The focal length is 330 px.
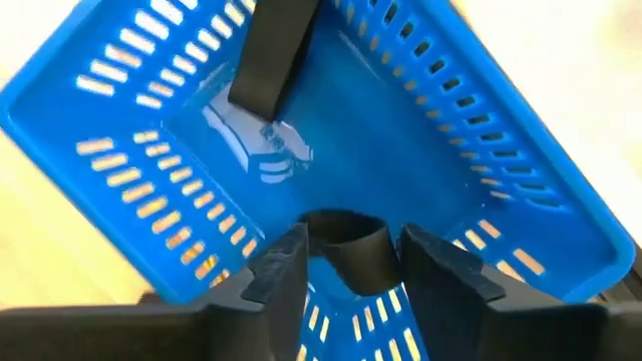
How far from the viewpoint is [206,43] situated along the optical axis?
0.125 metres

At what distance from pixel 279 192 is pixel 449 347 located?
0.095 metres

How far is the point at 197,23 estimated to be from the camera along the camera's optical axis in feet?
0.373

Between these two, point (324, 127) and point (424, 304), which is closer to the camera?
point (424, 304)

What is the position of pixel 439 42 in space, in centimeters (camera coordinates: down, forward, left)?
(-3.8, 8.8, -3.1)

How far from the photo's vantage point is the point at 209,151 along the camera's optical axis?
0.476 feet

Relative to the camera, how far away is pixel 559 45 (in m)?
0.131

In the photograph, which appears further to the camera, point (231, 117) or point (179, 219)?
point (231, 117)

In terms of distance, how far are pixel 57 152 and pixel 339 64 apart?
0.102 meters

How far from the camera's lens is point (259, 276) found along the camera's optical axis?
0.218ft

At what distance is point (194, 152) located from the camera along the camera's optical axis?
14.5cm

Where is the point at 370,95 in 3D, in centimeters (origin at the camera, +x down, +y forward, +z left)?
(-3.6, 13.6, -1.8)

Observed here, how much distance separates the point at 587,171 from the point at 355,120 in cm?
10.1

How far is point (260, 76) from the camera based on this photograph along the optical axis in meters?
0.121

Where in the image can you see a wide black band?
[346,246]

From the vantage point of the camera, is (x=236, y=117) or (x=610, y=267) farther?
(x=236, y=117)

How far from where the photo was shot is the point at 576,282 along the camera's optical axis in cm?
9.1

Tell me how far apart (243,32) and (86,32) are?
2.24 inches
